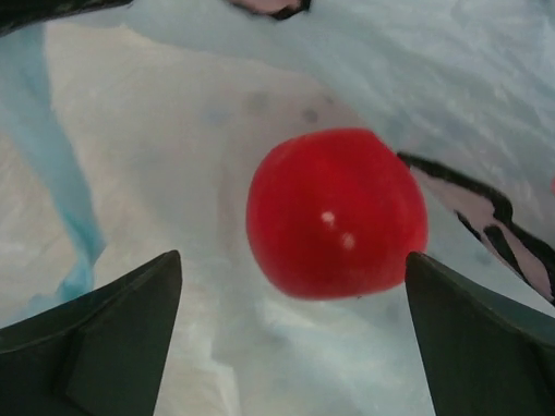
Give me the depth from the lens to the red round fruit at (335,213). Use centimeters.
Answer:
16.3 cm
